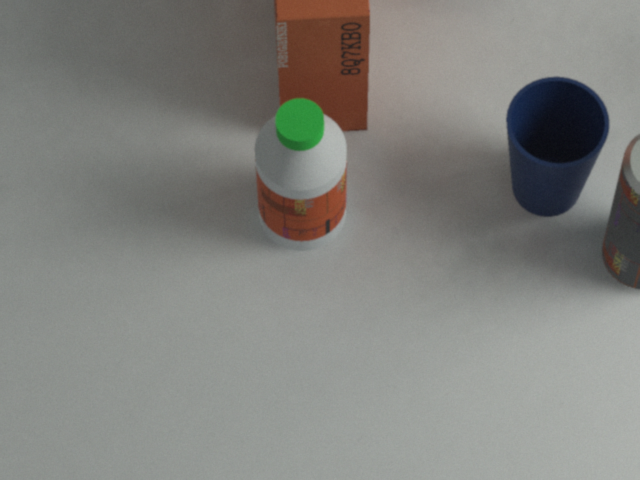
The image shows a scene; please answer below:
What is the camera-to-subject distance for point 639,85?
160.4 centimetres

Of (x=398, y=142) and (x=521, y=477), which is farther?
(x=398, y=142)

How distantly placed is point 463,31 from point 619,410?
0.294 m

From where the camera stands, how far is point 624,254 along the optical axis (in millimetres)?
1500

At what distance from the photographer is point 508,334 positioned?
60.06 inches

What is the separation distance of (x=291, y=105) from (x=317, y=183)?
0.053 m

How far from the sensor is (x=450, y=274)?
154.4 cm

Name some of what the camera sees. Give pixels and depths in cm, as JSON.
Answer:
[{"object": "bottle", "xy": [301, 176], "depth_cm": 146.7}]

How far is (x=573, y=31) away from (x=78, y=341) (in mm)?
403

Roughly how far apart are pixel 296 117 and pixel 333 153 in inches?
1.49

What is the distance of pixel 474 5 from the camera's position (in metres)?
1.632

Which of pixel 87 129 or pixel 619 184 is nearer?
pixel 619 184

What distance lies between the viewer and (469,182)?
1.573 meters

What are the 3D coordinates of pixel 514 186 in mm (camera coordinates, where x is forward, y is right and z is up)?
(1550, 128, 35)

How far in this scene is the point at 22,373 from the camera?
1516 mm

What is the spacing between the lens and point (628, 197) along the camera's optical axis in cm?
143.9

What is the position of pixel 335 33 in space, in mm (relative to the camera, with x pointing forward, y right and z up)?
(1472, 10, 129)
